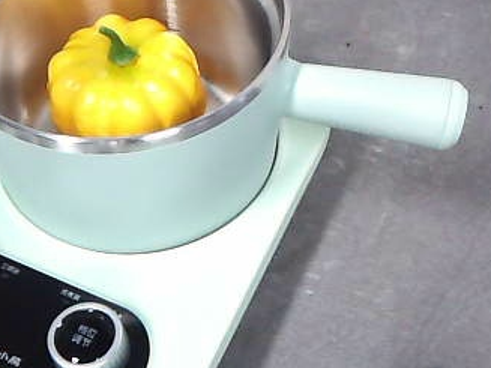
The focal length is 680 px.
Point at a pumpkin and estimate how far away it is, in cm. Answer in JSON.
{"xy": [123, 75], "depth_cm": 33.1}
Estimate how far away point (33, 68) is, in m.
0.352
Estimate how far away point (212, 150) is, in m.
0.286
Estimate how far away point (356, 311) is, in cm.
37.4
